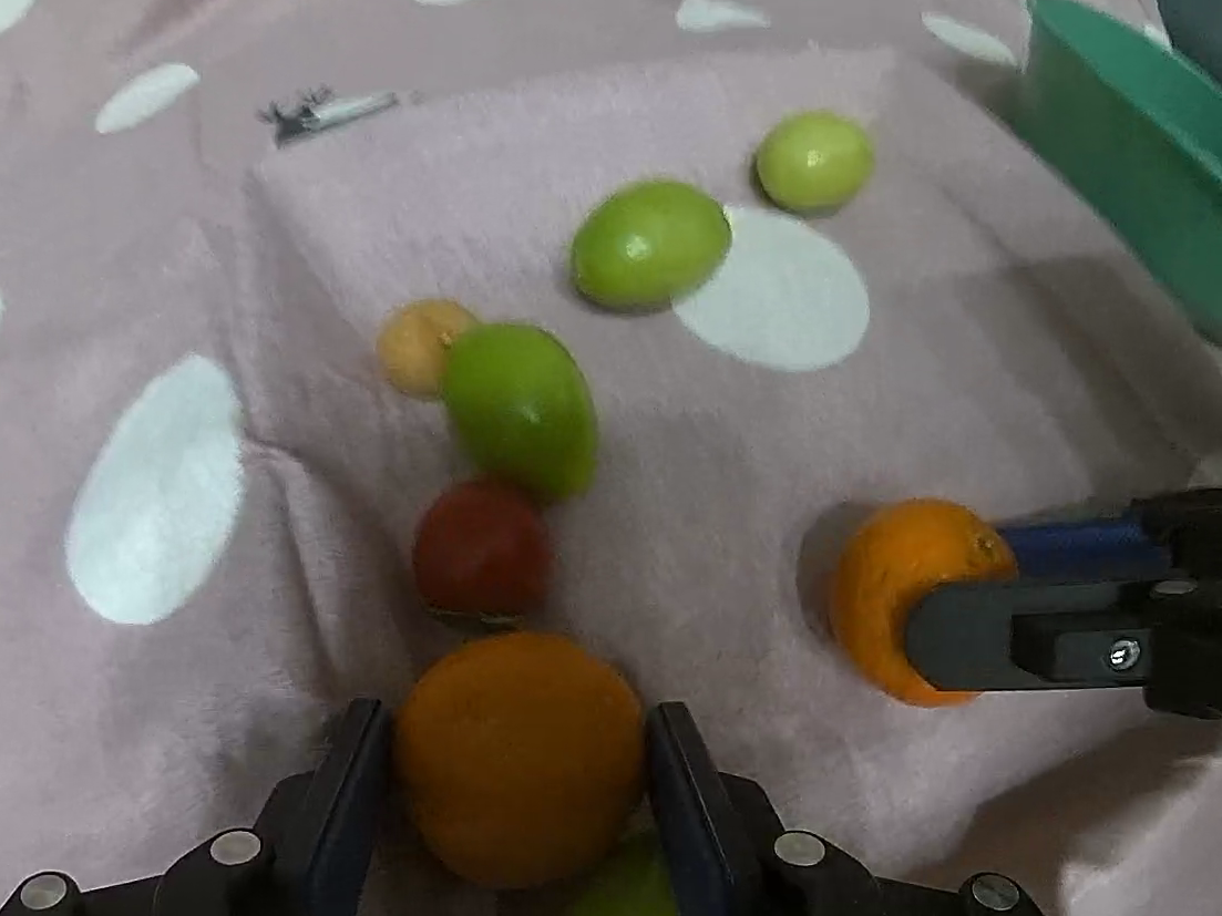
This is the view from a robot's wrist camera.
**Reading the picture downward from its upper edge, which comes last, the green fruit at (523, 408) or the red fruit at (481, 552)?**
the red fruit

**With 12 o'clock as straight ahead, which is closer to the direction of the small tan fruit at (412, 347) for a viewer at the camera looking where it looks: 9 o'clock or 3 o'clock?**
9 o'clock

